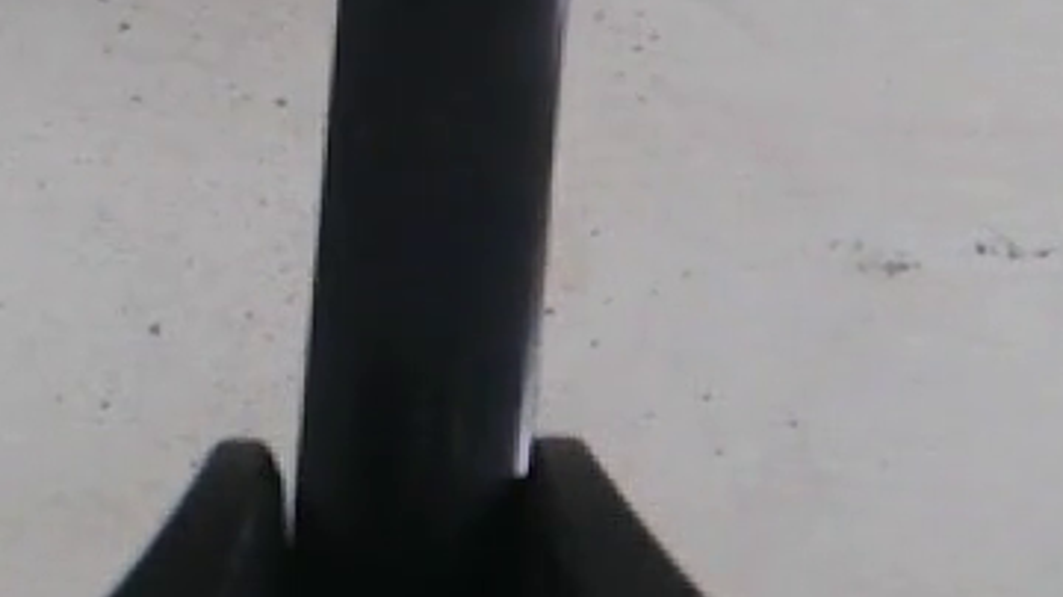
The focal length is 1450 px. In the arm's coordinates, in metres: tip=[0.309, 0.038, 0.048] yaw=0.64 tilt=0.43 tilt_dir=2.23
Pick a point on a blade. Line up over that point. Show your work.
Blade: pixel (432, 101)
Where the gripper would land: (387, 448)
Error right in the image ≈ 0.003 m
Error up in the image ≈ 0.035 m
Image right, in the arm's axes = (cos(yaw), sin(yaw)) = (cos(0.64), sin(0.64)) = (0.802, 0.597)
Image up, in the arm's axes = (-sin(yaw), cos(yaw)) = (-0.597, 0.802)
Move = error right · image right + error up · image up = 0.003 · (0.802, 0.597) + 0.035 · (-0.597, 0.802) = (-0.018, 0.030) m
New position = tip + move = (0.309, 0.038) + (-0.018, 0.030) = (0.291, 0.068) m
Distance to move = √((-0.018)² + 0.030²) = 0.035 m
Lined up before the move (within 0.02 m)? 0.035 ≥ 0.02, so no
